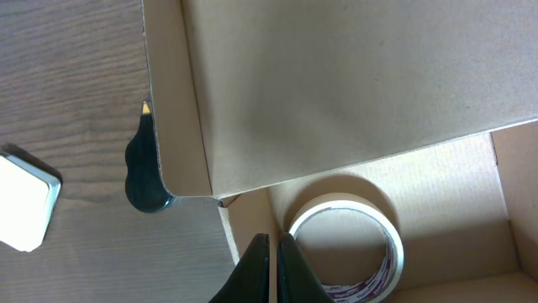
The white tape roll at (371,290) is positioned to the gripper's right.
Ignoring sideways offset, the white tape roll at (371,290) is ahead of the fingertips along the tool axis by 77 mm.
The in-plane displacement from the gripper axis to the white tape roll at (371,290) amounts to 82 mm to the right and 125 mm down.
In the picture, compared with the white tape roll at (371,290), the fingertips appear higher.
